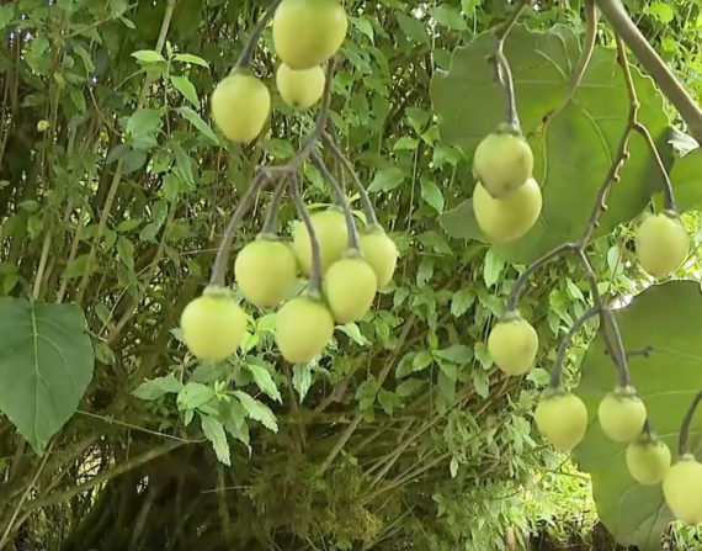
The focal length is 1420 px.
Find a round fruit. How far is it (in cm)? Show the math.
Position in the image: (240, 106)
Endpoints: (239, 142), (242, 70)
Size in pixels = √((242 - 239)² + (142 - 70)²) = 72 px
True size ≈ 4.3 cm
Depth = focal length × true size / size in pixels = 1420 × 4.3 / 72 = 84.8 cm
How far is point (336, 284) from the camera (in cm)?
82.3
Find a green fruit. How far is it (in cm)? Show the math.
Position in the image: (213, 326)
Endpoints: (208, 360), (218, 289)
Size in pixels = √((218 - 208)² + (360 - 289)²) = 72 px
True size ≈ 4.3 cm
Depth = focal length × true size / size in pixels = 1420 × 4.3 / 72 = 84.8 cm
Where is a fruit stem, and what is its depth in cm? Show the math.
Position in the image: (312, 238)
Endpoints: (293, 174), (320, 292)
Size in pixels = √((320 - 293)² + (292 - 174)²) = 121 px
True size ≈ 7.1 cm
Depth = focal length × true size / size in pixels = 1420 × 7.1 / 121 = 83.3 cm
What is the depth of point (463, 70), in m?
1.145
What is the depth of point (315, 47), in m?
0.802
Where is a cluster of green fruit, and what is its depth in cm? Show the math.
Position in the image: (277, 284)
Endpoints: (184, 338), (393, 244)
Size in pixels = √((393 - 184)² + (338 - 244)²) = 229 px
True size ≈ 13.5 cm
Depth = focal length × true size / size in pixels = 1420 × 13.5 / 229 = 83.7 cm
